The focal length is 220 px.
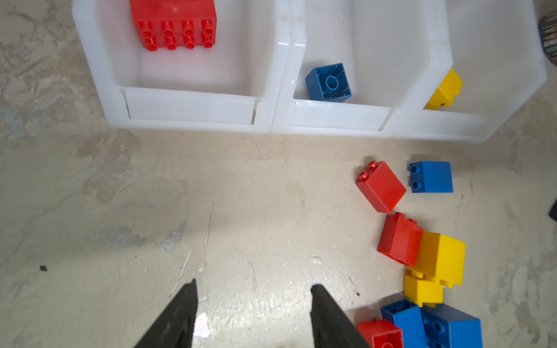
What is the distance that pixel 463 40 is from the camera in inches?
10.65

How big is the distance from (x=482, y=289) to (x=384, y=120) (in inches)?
9.05

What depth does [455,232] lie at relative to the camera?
0.277 metres

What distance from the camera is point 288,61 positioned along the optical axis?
146 mm

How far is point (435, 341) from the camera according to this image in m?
0.221

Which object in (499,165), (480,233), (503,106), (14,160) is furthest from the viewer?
(499,165)

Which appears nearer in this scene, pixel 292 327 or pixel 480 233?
pixel 292 327

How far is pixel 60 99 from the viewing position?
0.520 ft

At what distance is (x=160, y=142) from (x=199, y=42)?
93mm

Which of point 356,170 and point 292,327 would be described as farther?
point 356,170

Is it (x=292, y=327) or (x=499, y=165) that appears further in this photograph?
(x=499, y=165)

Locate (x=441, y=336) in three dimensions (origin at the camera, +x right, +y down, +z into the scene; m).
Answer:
(0.149, 0.141, 0.220)

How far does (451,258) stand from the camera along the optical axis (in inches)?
8.95

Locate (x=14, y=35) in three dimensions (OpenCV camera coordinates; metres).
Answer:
(-0.214, -0.105, 0.152)

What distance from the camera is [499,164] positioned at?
313 mm

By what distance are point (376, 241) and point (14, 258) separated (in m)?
0.311

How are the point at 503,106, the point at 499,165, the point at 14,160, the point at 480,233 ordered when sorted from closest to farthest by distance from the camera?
the point at 14,160, the point at 503,106, the point at 480,233, the point at 499,165

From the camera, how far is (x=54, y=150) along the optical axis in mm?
154

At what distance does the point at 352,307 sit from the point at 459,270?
0.106 meters

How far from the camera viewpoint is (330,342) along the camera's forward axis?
0.076 m

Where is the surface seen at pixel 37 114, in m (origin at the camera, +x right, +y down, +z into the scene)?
(-0.192, -0.044, 0.152)

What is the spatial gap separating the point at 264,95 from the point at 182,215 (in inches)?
4.53

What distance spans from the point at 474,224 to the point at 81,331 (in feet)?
1.333
